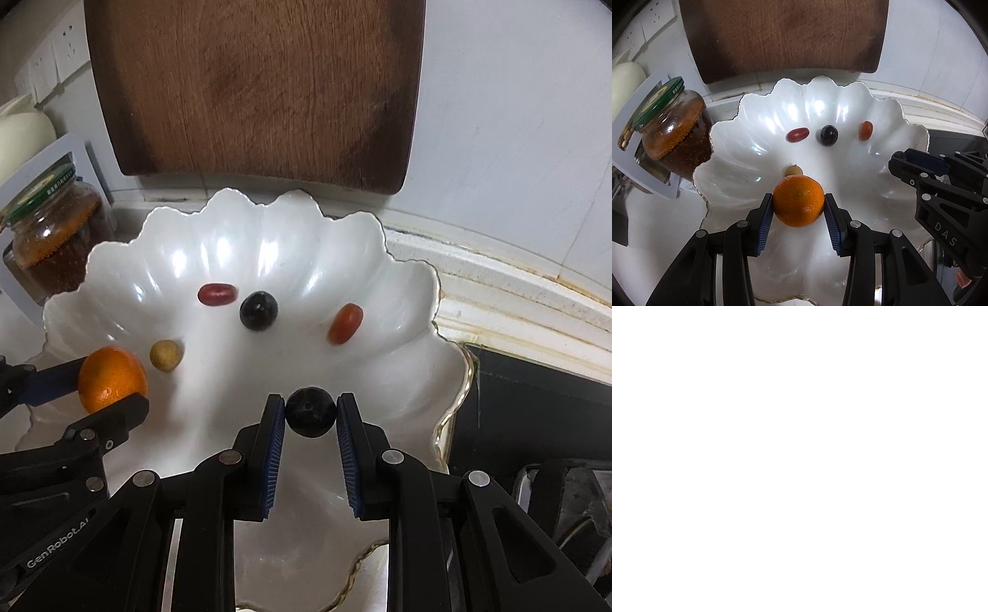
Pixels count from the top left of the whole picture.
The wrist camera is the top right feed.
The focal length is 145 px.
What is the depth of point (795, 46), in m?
0.141
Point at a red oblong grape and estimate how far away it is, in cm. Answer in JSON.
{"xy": [798, 135], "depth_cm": 20.3}
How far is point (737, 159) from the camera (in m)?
0.170
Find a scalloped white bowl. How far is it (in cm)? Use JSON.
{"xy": [725, 151], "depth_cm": 15.8}
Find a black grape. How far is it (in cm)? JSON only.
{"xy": [829, 135], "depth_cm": 19.1}
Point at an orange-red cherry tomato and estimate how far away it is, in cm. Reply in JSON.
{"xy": [866, 131], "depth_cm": 19.8}
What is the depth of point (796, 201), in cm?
9.9
